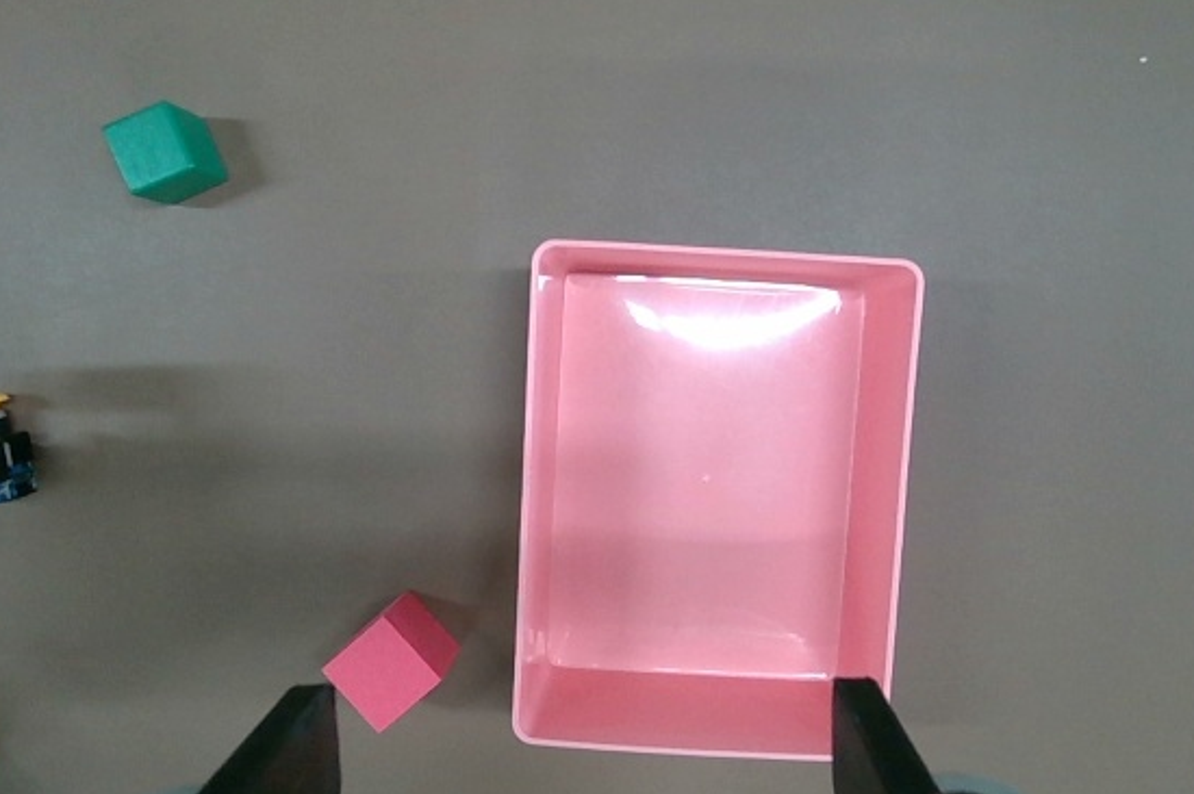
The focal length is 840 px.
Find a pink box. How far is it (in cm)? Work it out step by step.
Pixel: (398, 658)
Opposite edges: (349, 702), (438, 623)
Apparent size = sqrt((438 - 349)**2 + (702 - 623)**2) = 119 px
Real size ~ 7.9 cm
Distance = focal length * real size / apparent size = 840 * 7.9 / 119 = 55.8 cm
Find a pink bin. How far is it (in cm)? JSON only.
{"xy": [719, 391], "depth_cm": 61.5}
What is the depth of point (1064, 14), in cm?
59.3
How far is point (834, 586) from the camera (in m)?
0.62
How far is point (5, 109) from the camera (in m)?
0.61
